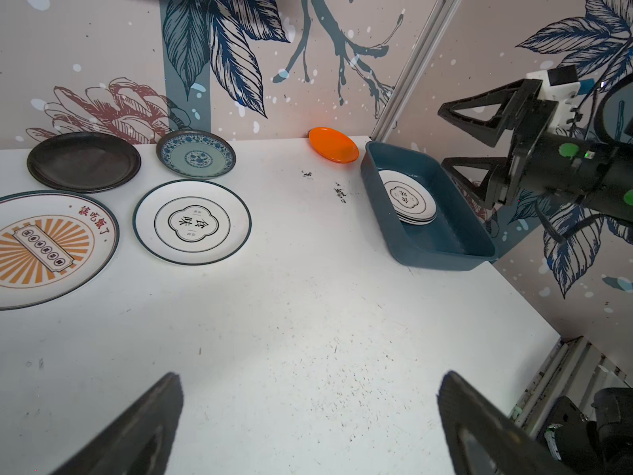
* **dist the orange plate located at (333, 145) to the white plate located at (192, 222):** 46.6 centimetres
* **distance between the point at (396, 239) and the point at (23, 254):** 57.4 centimetres
* **the white plate located at (192, 222) camera range:** 45.1 centimetres
* **the orange plate located at (333, 145) camera distance:** 76.5 centimetres
